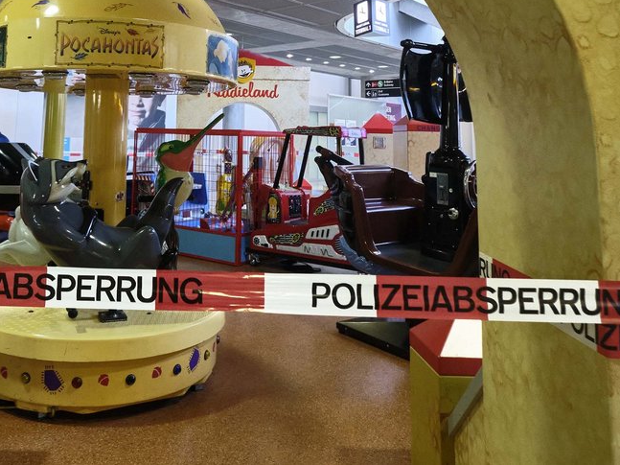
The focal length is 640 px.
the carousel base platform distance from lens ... 11.3 feet
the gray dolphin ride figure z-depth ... 12.6 feet
